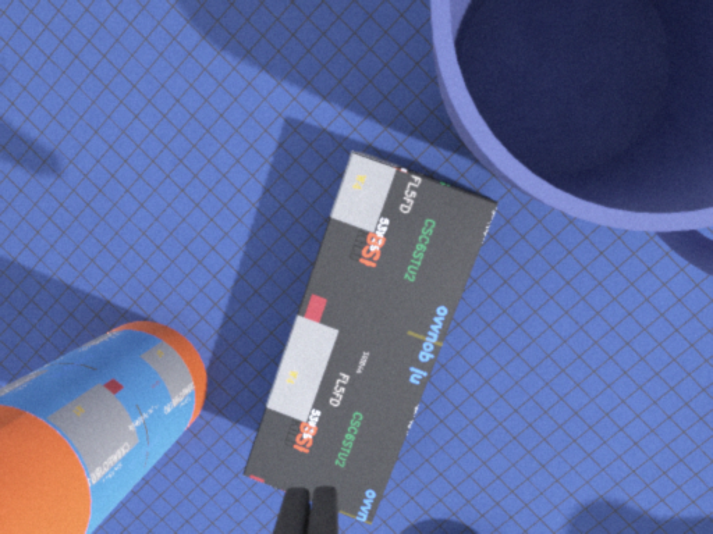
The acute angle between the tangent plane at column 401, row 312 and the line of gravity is 90°.
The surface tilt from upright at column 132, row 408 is 0°.
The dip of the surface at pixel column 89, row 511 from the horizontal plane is 89°.
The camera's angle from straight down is 12°.
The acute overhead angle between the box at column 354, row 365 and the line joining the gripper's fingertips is 69°.
